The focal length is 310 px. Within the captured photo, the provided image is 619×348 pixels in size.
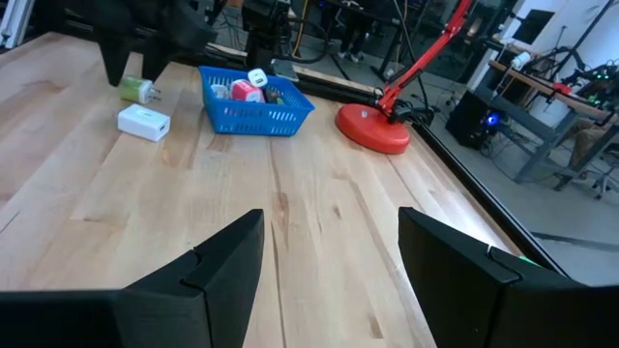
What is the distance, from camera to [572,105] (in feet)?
8.71

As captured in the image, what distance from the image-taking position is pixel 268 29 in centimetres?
57.7

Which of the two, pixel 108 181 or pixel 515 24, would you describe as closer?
pixel 108 181

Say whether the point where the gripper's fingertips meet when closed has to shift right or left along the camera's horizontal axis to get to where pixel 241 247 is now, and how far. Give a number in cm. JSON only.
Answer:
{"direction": "left", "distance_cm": 2.7}

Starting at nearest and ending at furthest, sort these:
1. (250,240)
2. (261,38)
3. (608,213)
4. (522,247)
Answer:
(250,240) → (522,247) → (261,38) → (608,213)

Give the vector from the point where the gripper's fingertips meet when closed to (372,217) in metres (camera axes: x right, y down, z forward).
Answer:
(0.072, 0.040, 0.285)

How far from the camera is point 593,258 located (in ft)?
7.30

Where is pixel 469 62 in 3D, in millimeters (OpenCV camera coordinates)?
(2242, -1503, 4317)

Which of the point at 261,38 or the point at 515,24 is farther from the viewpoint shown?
the point at 515,24

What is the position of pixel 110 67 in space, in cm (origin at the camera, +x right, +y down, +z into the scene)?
(-23.8, -12.6, 37.9)

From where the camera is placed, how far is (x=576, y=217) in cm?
270.7

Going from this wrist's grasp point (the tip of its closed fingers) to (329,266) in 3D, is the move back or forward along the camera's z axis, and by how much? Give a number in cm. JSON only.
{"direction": "forward", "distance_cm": 20.0}

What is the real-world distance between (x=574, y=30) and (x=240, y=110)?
4423 millimetres

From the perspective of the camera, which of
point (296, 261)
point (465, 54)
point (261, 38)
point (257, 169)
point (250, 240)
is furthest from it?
point (465, 54)

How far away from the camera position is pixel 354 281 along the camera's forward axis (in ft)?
0.99

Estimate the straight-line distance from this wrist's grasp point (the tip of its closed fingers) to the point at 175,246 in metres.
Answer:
0.21

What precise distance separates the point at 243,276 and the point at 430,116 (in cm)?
75.5

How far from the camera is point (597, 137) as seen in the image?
2.90m

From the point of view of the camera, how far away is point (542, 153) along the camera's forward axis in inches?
110.65

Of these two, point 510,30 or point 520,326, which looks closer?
point 520,326

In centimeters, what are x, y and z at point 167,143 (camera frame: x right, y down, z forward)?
(-17.0, -3.4, 38.4)

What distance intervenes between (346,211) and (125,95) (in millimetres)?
336

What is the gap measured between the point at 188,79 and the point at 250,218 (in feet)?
1.72

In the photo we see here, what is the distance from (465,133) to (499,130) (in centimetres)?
32.7

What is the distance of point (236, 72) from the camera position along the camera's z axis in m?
0.49

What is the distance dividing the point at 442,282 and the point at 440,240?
11 millimetres

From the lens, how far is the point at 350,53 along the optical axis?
449.3 centimetres
